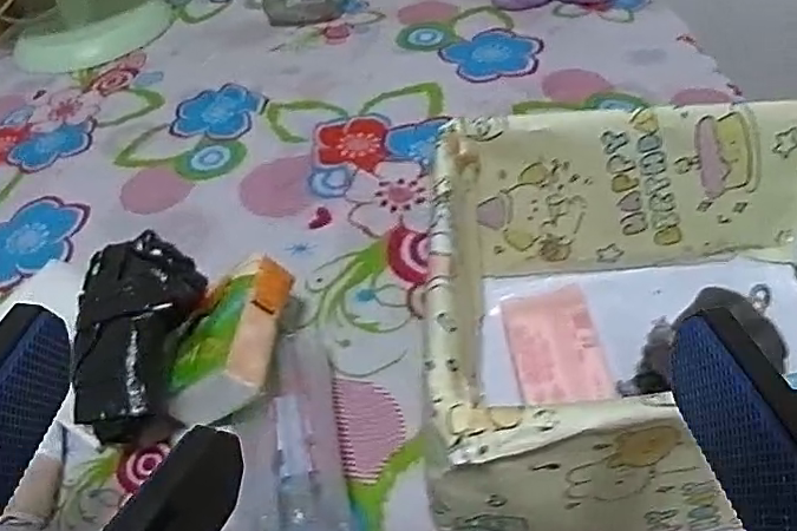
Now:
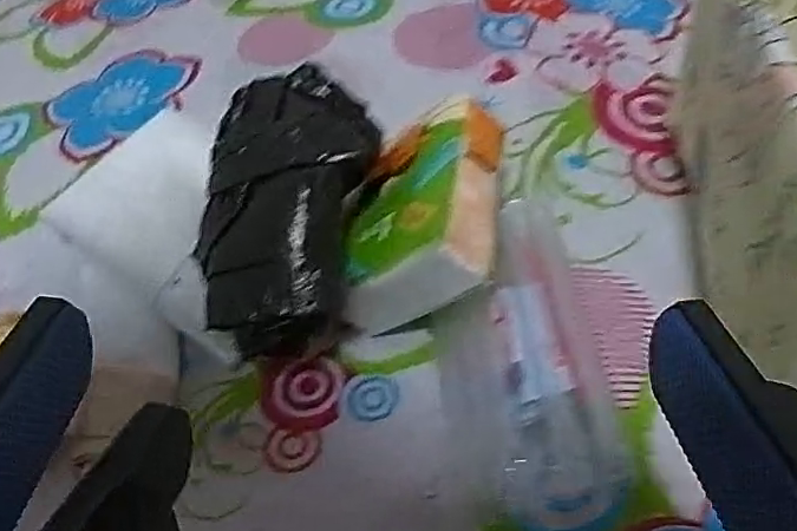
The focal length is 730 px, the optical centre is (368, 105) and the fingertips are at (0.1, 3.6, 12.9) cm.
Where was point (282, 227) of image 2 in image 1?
[121, 356]
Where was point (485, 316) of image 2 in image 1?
[266, 417]
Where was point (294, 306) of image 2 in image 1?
[129, 409]
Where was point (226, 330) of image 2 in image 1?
[88, 425]
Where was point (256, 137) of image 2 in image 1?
[105, 291]
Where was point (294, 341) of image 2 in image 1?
[132, 433]
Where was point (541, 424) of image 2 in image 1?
[291, 493]
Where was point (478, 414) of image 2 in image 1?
[257, 485]
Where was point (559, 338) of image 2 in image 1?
[308, 434]
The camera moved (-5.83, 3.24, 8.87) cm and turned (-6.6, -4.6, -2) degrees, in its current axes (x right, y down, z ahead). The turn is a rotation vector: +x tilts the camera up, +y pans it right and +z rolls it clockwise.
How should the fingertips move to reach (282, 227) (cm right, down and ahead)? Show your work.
Same point in image 1: (121, 356)
Lens distortion: too large to triangulate
Depth: about 21.0 cm
Right of the camera = (x - centre x) * depth / focal length = (282 - 368) * 21.0 / 730 = -2.5 cm
Down from the camera = (y - centre y) * depth / focal length = (227 - 105) * 21.0 / 730 = 3.5 cm
Offset = (right, down, depth) - fingertips = (-2.5, 3.5, 21.0) - (0.1, 3.6, 12.9) = (-2.6, -0.1, 8.1) cm
Between the fingers? no
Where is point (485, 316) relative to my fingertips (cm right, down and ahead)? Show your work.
Same point in image 1: (266, 417)
Lens distortion: too large to triangulate
Depth: about 20.5 cm
Right of the camera: about 3.4 cm
Down from the camera: about 6.2 cm
Offset = (right, down, depth) - fingertips = (3.4, 6.2, 20.5) - (0.1, 3.6, 12.9) = (3.3, 2.6, 7.6) cm
Between the fingers? no
